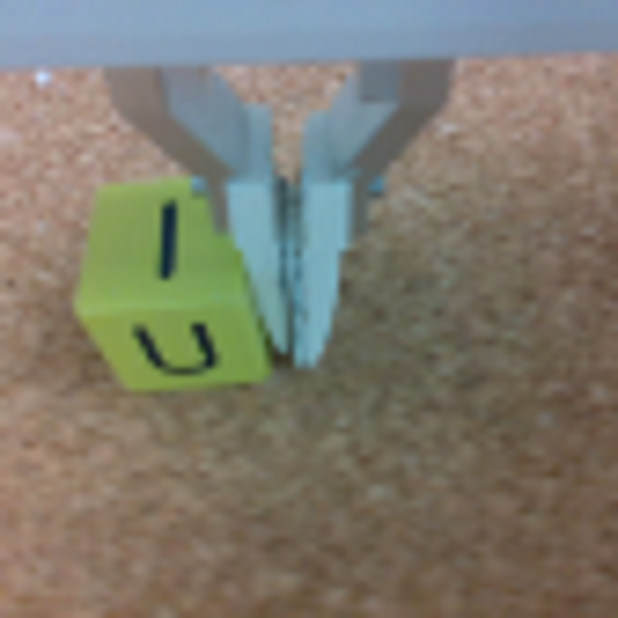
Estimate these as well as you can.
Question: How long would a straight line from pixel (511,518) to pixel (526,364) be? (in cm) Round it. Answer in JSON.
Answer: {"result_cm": 4}

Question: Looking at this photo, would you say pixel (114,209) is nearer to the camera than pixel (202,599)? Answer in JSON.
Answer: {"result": false}

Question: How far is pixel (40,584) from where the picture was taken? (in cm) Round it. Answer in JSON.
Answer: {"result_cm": 16}

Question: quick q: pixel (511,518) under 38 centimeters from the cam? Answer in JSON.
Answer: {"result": true}

